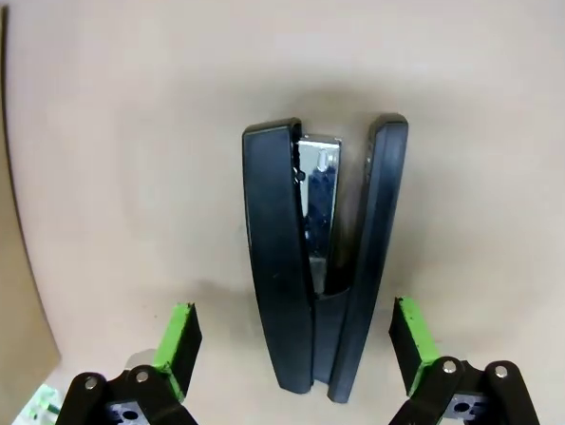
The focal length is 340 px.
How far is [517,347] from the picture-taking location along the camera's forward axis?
153 millimetres

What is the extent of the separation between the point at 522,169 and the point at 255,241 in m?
0.12

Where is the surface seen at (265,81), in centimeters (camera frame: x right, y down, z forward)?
(-0.7, -5.1, 12.9)

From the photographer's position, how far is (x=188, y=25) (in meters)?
0.12

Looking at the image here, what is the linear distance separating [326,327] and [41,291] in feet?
0.59

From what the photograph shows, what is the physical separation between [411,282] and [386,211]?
54 mm

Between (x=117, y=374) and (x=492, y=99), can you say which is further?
(x=117, y=374)

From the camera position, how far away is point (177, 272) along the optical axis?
161 millimetres

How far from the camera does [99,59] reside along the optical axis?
13.2 cm

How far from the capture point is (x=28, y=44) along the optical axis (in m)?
0.13

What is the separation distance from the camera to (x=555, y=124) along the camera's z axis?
117mm

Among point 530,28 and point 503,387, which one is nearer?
point 503,387

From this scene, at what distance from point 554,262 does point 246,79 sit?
17.0 centimetres

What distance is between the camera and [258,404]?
0.603 feet

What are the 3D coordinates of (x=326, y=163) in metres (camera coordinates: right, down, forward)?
(0.015, -0.017, 0.119)

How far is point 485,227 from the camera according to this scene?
0.446 ft

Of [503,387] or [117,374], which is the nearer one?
[503,387]
